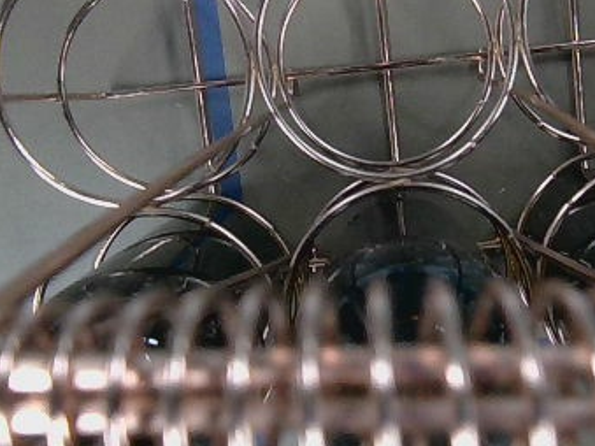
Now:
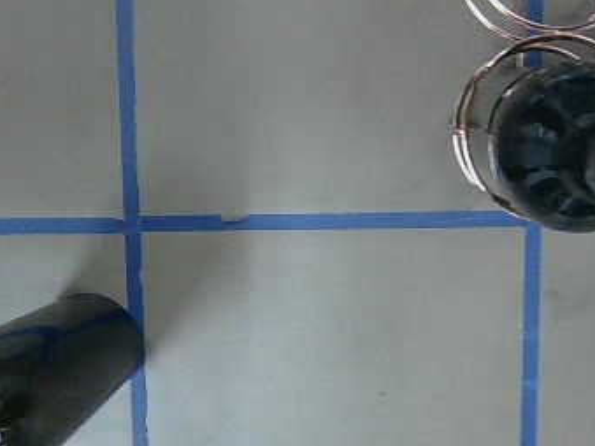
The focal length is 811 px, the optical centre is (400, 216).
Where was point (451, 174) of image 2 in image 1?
hidden
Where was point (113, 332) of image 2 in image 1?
out of view
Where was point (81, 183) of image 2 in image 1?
out of view
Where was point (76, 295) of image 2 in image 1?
out of view
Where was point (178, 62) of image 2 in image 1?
out of view
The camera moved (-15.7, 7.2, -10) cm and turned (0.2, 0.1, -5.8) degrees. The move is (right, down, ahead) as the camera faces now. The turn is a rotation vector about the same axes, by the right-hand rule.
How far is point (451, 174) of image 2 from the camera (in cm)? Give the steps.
Match in image 1: hidden, so can't triangulate
Depth: about 48.9 cm
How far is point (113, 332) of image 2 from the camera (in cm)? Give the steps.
Match in image 1: out of view, so can't triangulate
Depth: about 46.9 cm
